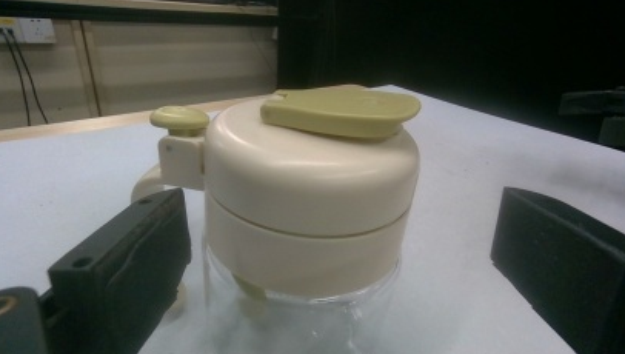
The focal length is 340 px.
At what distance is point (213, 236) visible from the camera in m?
0.117

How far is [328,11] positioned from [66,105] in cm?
113.2

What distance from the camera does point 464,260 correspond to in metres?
0.245

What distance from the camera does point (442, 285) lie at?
0.221 meters

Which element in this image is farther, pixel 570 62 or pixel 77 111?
pixel 77 111

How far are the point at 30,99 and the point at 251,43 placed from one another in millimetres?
985

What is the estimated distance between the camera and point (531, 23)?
2.334 ft

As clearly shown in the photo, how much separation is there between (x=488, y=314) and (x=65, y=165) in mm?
361

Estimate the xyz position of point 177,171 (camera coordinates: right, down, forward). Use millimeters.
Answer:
(-51, -2, 127)

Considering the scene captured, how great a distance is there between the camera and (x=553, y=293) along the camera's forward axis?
7.3 centimetres

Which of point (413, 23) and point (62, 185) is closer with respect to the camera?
point (62, 185)

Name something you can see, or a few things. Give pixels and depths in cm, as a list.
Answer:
- jar (308, 219): 9.7 cm

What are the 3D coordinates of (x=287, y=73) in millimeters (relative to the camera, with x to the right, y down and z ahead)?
(-131, -532, 1715)

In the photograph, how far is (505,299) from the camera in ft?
0.710

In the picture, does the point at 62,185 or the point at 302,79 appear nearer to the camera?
the point at 62,185

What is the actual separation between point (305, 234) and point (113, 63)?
1.538 meters

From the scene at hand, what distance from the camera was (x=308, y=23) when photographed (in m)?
1.552

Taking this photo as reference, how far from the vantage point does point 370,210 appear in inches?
3.96
